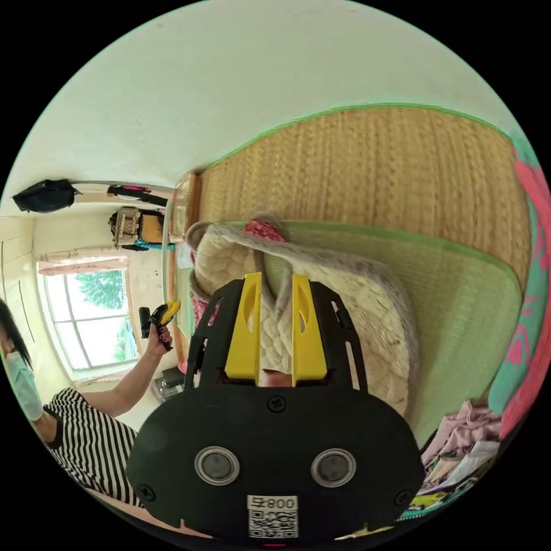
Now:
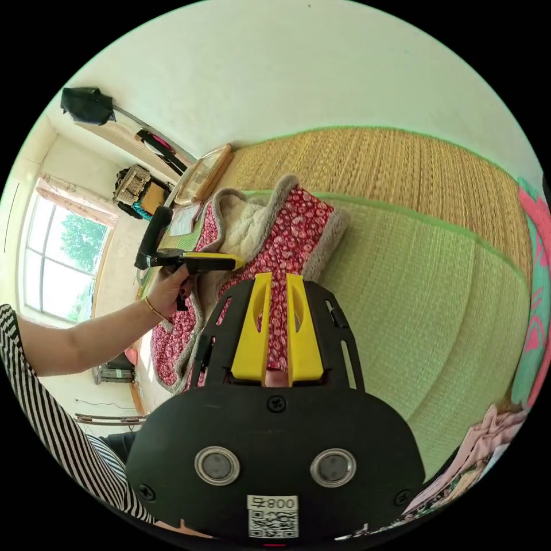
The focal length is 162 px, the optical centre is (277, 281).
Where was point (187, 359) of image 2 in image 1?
hidden
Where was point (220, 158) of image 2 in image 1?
[190, 187]
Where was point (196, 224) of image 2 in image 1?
[194, 258]
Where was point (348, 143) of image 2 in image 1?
[294, 149]
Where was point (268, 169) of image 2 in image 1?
[233, 197]
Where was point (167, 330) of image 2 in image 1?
hidden
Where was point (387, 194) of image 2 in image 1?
[340, 211]
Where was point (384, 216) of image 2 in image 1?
[338, 238]
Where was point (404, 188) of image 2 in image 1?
[358, 199]
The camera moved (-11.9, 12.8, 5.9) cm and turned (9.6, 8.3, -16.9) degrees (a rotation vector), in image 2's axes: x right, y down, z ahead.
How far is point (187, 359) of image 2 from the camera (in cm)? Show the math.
Same point in image 1: hidden, so can't triangulate
Depth ≈ 40.4 cm
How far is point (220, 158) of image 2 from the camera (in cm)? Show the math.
Same point in image 1: (190, 187)
Lens distortion: too large to triangulate
Depth ≈ 60.5 cm
